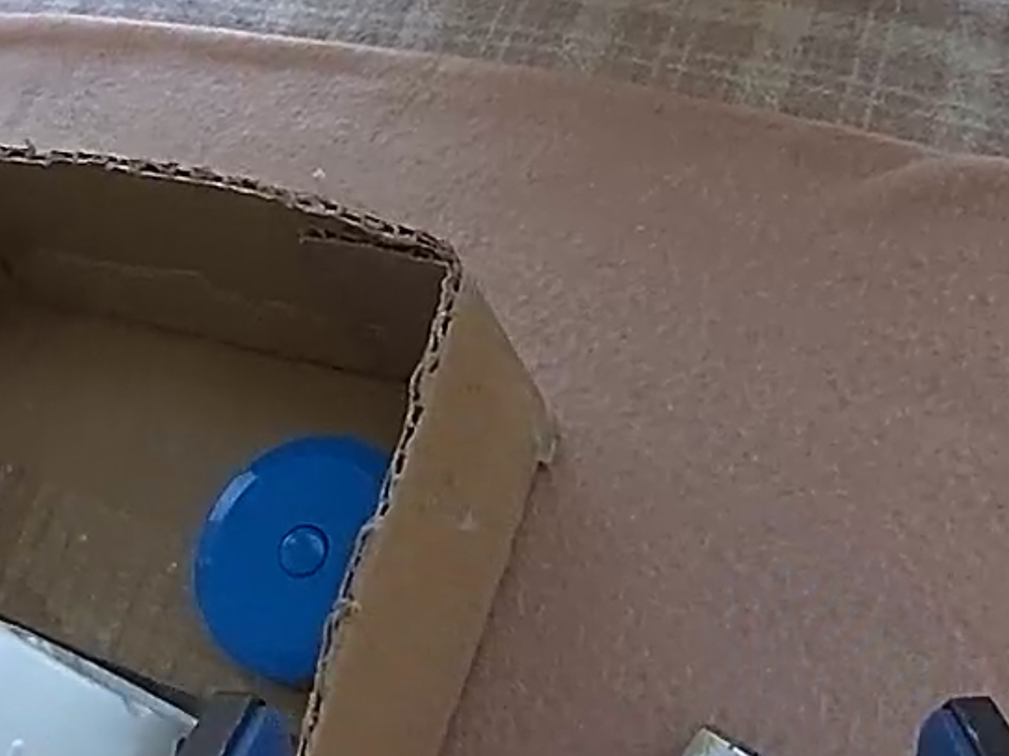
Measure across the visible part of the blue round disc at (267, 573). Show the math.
True size ~ 4.7 cm
Edge pixels: (234, 659), (322, 436)
Apparent size = sqrt((322 - 234)**2 + (659 - 436)**2) = 240 px
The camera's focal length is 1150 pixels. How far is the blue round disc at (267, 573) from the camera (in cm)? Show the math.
Depth = focal length * true size / apparent size = 1150 * 4.7 / 240 = 22.5 cm
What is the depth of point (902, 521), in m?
0.214
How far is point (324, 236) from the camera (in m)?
0.195
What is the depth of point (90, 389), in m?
0.258
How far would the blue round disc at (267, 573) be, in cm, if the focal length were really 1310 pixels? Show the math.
Depth = focal length * true size / apparent size = 1310 * 4.7 / 240 = 25.7 cm
